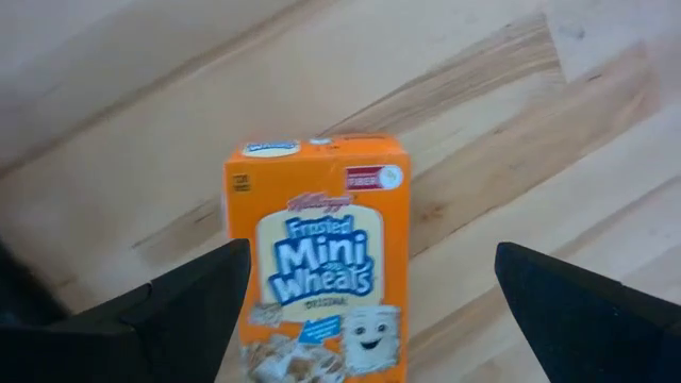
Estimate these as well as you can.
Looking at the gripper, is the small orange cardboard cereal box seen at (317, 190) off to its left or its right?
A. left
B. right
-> A
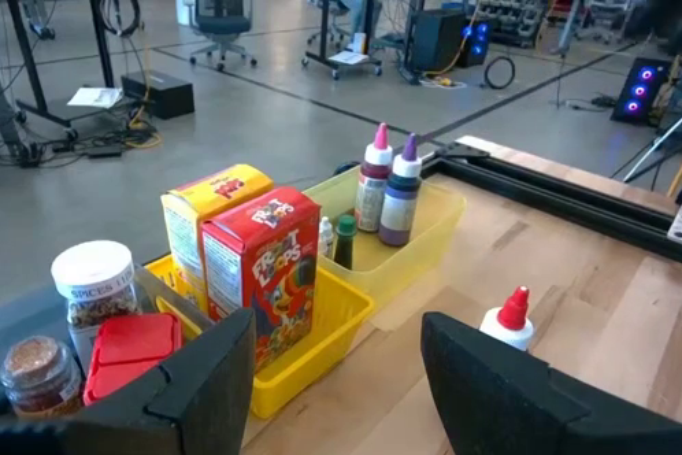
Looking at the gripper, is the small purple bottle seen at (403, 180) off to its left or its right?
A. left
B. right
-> B
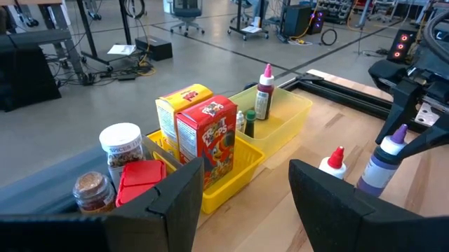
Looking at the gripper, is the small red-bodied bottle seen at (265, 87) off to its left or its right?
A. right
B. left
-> A
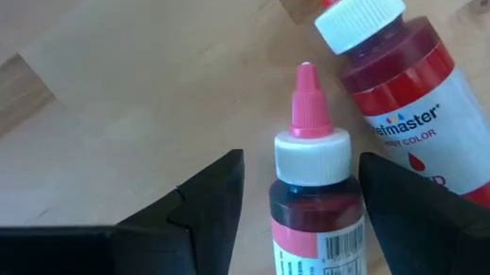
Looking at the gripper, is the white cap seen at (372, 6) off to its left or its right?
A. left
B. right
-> B
